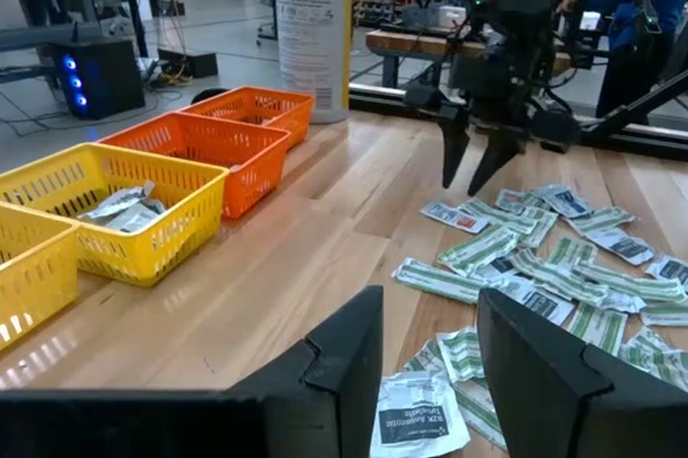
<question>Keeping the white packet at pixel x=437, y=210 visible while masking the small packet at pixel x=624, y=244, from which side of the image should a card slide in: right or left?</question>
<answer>right</answer>
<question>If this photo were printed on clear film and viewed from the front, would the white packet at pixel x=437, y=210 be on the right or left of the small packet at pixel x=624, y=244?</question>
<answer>left</answer>
